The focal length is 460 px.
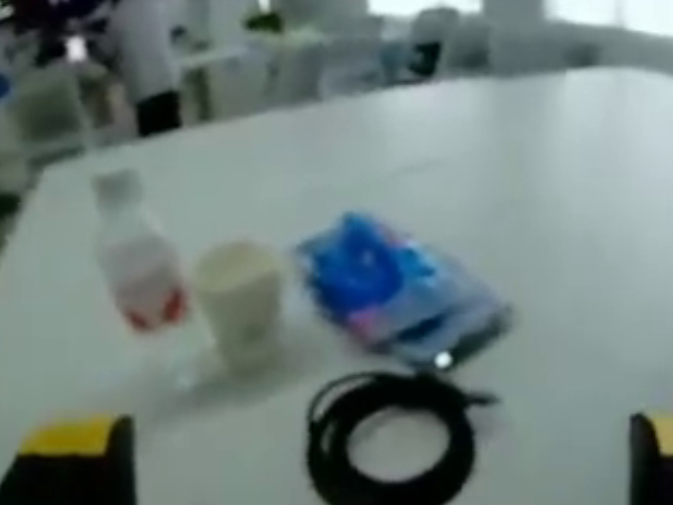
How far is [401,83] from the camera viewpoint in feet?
9.031

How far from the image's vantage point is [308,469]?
0.265m

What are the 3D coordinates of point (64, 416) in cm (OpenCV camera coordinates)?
(-22.3, 13.5, 31.2)

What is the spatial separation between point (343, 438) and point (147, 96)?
2.763 meters

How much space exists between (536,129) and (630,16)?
206.2 centimetres

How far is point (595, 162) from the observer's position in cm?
68.0

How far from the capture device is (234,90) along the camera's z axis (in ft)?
10.053

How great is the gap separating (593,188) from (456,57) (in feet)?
6.557

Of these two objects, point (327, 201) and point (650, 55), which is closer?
point (327, 201)

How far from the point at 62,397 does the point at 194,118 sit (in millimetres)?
3479

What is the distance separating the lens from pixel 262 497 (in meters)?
0.254

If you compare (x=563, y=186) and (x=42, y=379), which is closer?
(x=42, y=379)

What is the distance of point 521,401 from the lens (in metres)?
0.296

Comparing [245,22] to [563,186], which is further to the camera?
[245,22]

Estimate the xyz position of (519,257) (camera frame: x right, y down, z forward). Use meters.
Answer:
(0.191, 0.007, 0.458)

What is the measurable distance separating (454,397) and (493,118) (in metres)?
0.820

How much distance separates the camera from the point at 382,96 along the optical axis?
1211 mm

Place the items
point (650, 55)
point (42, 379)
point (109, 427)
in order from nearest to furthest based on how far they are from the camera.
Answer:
point (109, 427), point (42, 379), point (650, 55)

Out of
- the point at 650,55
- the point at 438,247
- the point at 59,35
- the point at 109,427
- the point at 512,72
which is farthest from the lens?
the point at 59,35

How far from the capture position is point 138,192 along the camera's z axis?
0.287 meters

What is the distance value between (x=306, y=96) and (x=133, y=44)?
1.354 meters

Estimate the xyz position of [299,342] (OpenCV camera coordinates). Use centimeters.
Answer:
(-3.1, 7.5, 38.1)

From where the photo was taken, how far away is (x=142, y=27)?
92.19 inches
